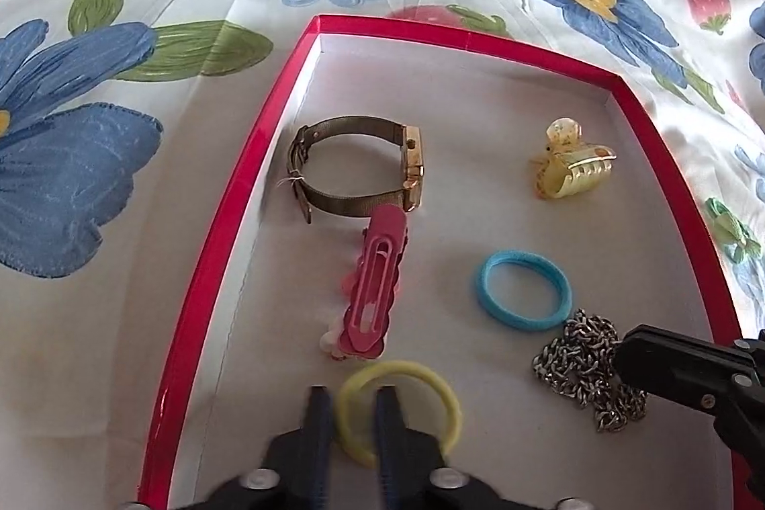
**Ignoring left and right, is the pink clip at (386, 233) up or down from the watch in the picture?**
down

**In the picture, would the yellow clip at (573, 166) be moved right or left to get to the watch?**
left

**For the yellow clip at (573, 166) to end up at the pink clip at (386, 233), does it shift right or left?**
left

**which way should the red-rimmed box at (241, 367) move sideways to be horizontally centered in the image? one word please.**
right

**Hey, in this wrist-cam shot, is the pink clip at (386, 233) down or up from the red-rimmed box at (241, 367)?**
up

